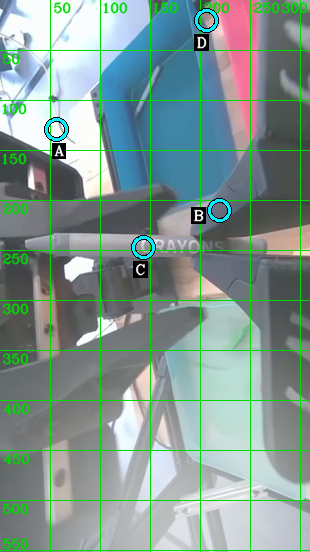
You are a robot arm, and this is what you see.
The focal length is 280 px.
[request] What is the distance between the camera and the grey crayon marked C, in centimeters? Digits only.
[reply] 9.6
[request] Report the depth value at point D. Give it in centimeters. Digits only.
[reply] 39.6
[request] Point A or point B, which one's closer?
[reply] point B
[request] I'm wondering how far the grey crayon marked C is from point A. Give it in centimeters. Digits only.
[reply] 252.2
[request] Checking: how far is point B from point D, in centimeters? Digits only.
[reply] 46.9
